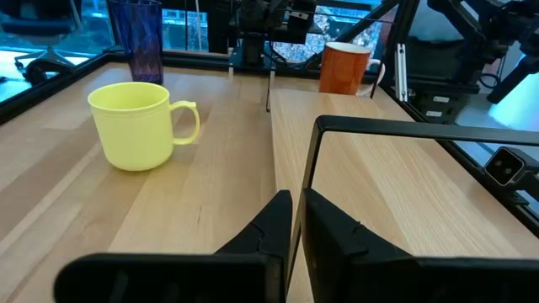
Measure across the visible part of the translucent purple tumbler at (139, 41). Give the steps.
Real size ≈ 7.7 cm
Opposite edges: (121, 42), (162, 41)
Size in pixels = sqrt((162 - 121)^2 + (42 - 41)^2) = 41 px
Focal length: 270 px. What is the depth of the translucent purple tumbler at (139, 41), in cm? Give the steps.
Distance from the camera = focal length * real size / size in pixels = 270 * 7.7 / 41 = 50.7 cm
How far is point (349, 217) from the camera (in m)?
0.076
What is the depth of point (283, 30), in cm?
53.5
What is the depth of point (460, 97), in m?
0.798
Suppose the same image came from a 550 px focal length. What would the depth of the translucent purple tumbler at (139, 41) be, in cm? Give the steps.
Distance from the camera = focal length * real size / size in pixels = 550 * 7.7 / 41 = 103.3 cm
